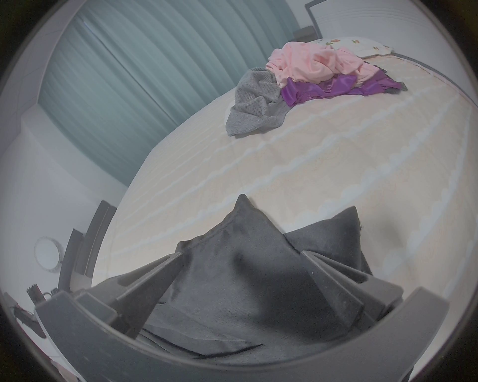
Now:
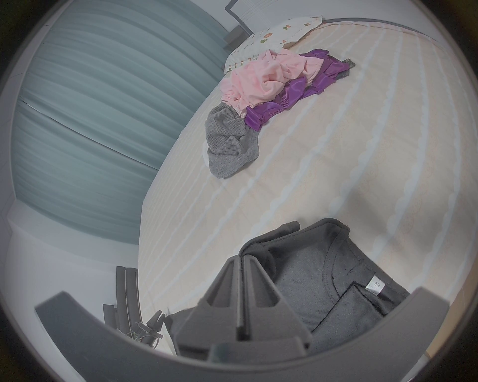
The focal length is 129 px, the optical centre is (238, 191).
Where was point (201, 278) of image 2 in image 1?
[163, 228]
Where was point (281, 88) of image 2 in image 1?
[329, 77]
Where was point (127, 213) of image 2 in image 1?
[133, 155]
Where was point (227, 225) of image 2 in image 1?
[216, 180]
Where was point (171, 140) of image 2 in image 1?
[202, 104]
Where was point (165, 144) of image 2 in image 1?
[196, 106]
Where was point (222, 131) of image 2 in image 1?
[254, 88]
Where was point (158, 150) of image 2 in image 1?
[187, 109]
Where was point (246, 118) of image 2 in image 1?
[283, 89]
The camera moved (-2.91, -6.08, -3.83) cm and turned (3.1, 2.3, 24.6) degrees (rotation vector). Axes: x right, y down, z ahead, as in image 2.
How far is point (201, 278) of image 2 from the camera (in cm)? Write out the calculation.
Match in image 1: (163, 228)
Lens distortion: too large to triangulate
Depth ≈ 27.0 cm
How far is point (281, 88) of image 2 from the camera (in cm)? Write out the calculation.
Match in image 1: (329, 77)
Lens distortion: too large to triangulate
Depth ≈ 24.8 cm
